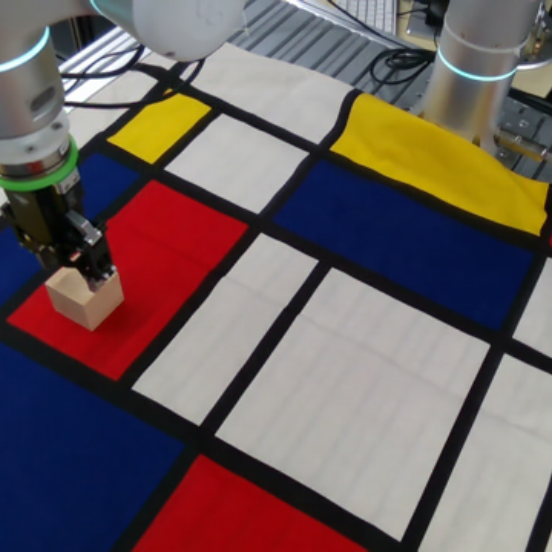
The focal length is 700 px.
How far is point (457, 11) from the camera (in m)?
0.970
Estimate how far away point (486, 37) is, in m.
0.963
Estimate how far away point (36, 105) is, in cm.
58.6
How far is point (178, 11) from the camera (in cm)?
49.6
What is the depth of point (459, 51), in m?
0.998
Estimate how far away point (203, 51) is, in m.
0.540
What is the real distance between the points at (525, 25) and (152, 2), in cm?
62.4
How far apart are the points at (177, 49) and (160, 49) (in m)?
0.012
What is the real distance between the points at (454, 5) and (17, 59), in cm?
62.6
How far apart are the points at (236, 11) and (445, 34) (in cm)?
54.7
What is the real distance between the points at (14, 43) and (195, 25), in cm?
14.6
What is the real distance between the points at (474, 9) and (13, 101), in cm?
62.0
